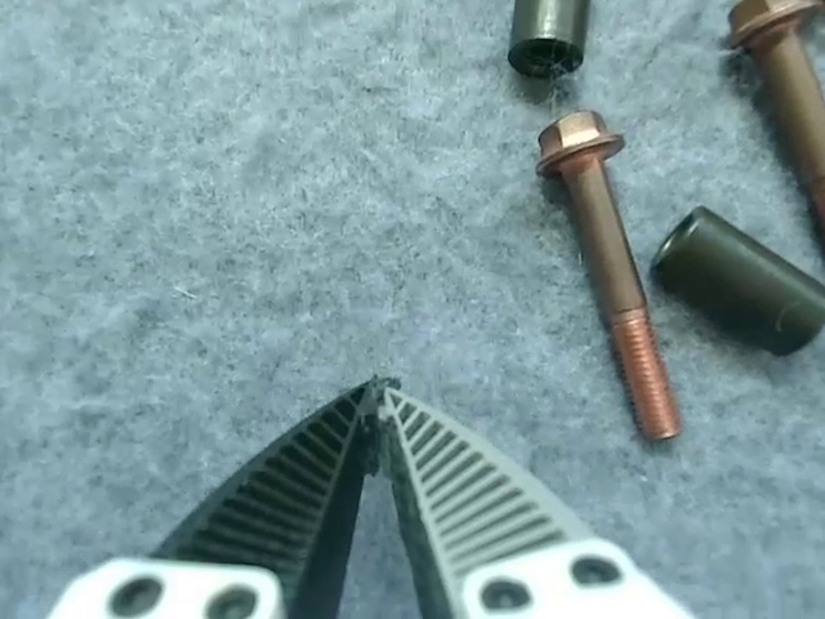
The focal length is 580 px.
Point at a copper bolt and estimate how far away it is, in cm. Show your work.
Location: (576, 145)
Edges: (572, 115), (629, 393)
Apparent size = sqrt((629 - 572)^2 + (393 - 115)^2) = 284 px
True size ≈ 6.4 cm
Distance = focal length * true size / apparent size = 580 * 6.4 / 284 = 13.1 cm
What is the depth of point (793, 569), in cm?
13.0
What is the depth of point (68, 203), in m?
0.149
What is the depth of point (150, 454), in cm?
14.1
